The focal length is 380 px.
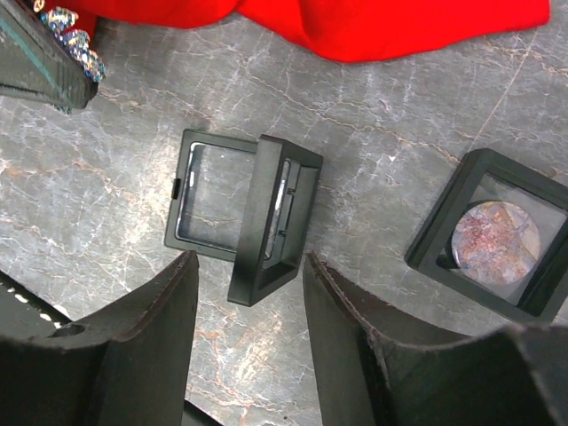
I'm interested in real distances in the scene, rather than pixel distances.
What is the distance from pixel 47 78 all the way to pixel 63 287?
0.495 ft

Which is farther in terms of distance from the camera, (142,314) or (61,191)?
(61,191)

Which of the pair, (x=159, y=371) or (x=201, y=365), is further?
(x=201, y=365)

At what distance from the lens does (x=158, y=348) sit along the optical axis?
3.30 inches

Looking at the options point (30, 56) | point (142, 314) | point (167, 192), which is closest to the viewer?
point (142, 314)

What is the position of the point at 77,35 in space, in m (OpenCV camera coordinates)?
(-0.079, -0.068, 0.140)

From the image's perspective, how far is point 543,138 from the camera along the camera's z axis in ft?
0.691

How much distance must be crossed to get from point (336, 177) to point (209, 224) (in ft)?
0.259

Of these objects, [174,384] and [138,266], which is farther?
[138,266]

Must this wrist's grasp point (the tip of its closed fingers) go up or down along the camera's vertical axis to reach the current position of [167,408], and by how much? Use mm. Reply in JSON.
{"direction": "down", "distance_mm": 31}

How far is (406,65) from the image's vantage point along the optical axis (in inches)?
8.32

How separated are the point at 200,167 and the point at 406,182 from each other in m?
0.118

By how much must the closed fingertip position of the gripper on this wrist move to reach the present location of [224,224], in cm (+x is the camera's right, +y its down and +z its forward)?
(-2.2, -1.1, 7.7)

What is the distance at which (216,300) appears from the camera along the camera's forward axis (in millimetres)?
231

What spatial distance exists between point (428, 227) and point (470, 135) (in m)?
0.055

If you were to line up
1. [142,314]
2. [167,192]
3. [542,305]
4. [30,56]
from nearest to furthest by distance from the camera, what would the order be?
[142,314] < [30,56] < [542,305] < [167,192]

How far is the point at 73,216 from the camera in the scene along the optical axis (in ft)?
0.763

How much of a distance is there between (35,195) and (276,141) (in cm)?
17.8

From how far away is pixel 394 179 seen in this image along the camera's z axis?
0.714ft

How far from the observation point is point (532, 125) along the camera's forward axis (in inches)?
8.28

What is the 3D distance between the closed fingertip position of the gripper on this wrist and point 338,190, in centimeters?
8.9

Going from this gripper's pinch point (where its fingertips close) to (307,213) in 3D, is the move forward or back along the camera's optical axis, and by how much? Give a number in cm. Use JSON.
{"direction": "forward", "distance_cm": 6.8}

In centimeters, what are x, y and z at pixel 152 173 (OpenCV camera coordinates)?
(-8.0, -2.4, 22.6)

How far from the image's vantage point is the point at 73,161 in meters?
0.229

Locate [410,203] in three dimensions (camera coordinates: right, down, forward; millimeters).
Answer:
(70, -5, 218)

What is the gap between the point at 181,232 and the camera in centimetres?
22.7

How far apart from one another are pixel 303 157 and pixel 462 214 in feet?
0.294
